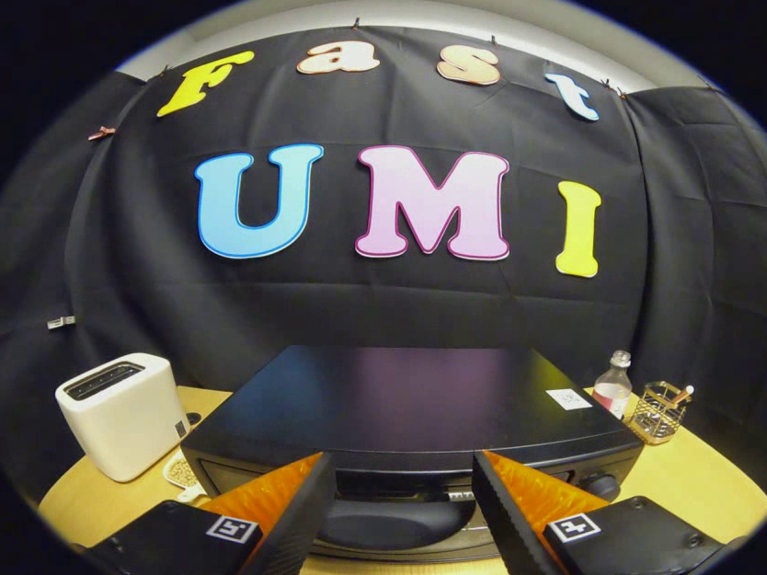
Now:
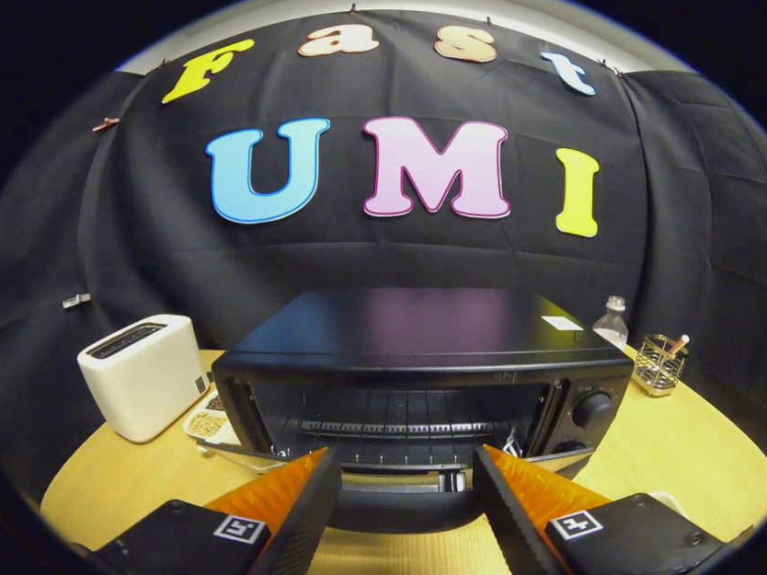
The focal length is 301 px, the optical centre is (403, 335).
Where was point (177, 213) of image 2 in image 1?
[163, 241]
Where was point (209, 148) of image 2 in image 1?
[198, 172]
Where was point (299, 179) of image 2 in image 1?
[288, 212]
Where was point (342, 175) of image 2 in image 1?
[334, 209]
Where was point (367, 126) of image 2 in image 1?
[362, 155]
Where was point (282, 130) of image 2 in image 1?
[274, 156]
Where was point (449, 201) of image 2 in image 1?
[445, 241]
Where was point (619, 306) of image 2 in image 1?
[624, 362]
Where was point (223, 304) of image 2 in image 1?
[207, 343]
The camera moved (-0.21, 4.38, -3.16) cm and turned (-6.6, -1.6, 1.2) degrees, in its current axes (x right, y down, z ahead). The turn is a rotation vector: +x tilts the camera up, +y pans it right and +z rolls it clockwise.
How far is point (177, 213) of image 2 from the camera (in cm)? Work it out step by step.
Match in image 1: (163, 241)
Lens distortion: too large to triangulate
Depth by eye ≈ 54.9 cm
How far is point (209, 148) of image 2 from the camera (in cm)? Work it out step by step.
Match in image 1: (198, 172)
Lens distortion: too large to triangulate
Depth by eye ≈ 50.1 cm
